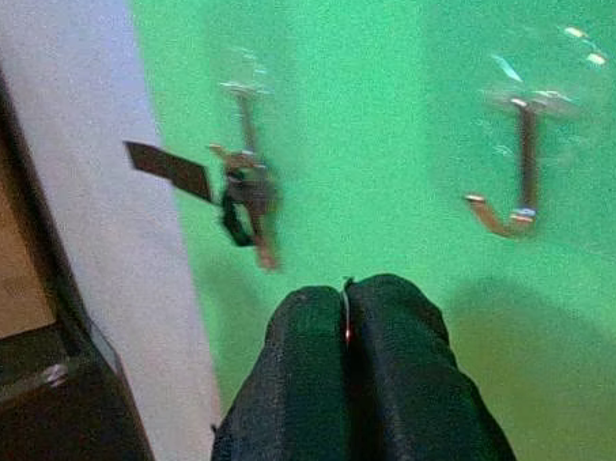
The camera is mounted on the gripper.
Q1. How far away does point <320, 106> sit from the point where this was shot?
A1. 15.1 cm.

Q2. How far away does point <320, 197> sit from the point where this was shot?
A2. 16.5 cm.

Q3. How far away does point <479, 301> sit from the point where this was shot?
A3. 12.1 cm.

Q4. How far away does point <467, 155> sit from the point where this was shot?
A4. 11.4 cm.

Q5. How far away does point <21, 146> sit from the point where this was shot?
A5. 67.9 cm.

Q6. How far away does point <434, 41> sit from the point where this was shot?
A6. 11.3 cm.

